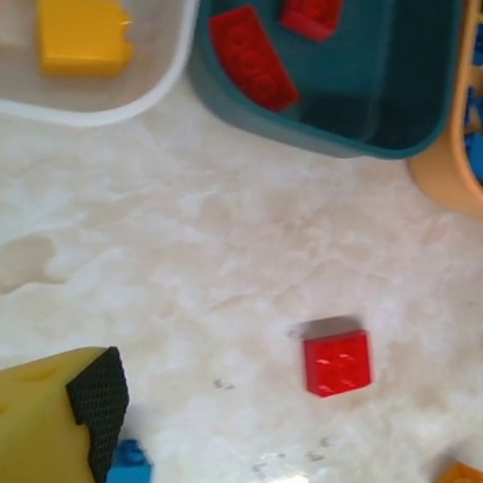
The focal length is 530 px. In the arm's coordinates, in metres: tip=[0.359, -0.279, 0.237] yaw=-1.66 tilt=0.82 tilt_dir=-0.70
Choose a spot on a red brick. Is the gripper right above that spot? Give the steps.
Red brick: at (337, 361)
Spot straight below the gripper: (103, 314)
Offset right in the image ≈ 0.134 m
Offset up in the image ≈ -0.030 m
Image right, in the arm's axes = (cos(yaw), sin(yaw)) = (cos(-1.66), sin(-1.66)) = (-0.089, -0.996)
Image up, in the arm's axes = (-sin(yaw), cos(yaw)) = (0.996, -0.089)
Move = offset right × image right + offset up × image up = 0.134 × (-0.089, -0.996) + (-0.030) × (0.996, -0.089) = (-0.042, -0.131) m
Goal = tip + move = (0.359, -0.279) + (-0.042, -0.131) = (0.317, -0.410) m
Distance to move = √((-0.042)² + (-0.131)²) = 0.138 m
Lined up (within 0.02 m)? 0.138 ≥ 0.02, so no
